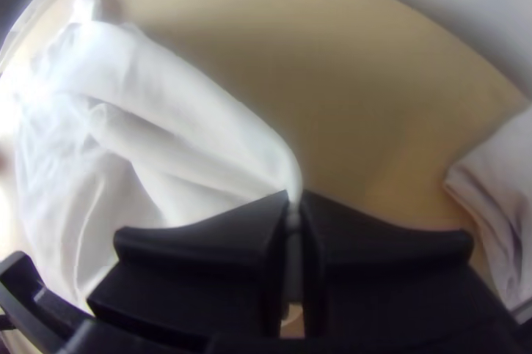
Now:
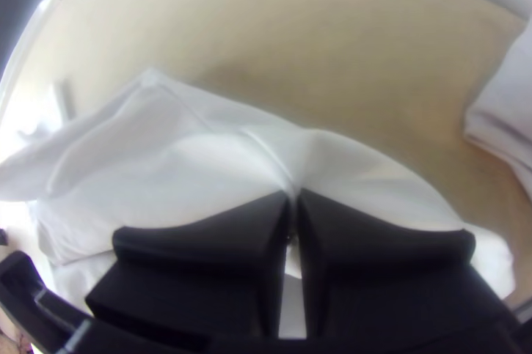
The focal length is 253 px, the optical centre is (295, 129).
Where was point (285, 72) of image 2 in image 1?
[309, 90]
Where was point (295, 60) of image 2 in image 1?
[321, 82]
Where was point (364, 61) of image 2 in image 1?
[378, 101]
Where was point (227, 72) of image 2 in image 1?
[259, 75]
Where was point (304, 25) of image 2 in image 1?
[337, 54]
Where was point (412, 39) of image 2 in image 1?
[423, 93]
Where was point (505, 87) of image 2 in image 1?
[490, 155]
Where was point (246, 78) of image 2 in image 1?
[276, 85]
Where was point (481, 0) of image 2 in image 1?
[495, 74]
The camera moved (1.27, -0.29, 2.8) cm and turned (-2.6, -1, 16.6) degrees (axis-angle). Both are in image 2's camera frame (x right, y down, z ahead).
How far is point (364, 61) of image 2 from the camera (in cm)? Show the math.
In image 1: (378, 101)
Lens distortion: small
Corrected for the turn = (378, 101) rotated by (2.6, 1, -16.6) degrees = (370, 66)
Shift in x = 370 - 364 = 6 px, too small to triangulate
Estimated depth: about 18.2 cm
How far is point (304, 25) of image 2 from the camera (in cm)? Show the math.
In image 1: (337, 54)
Lens distortion: too large to triangulate
Estimated depth: about 20.0 cm
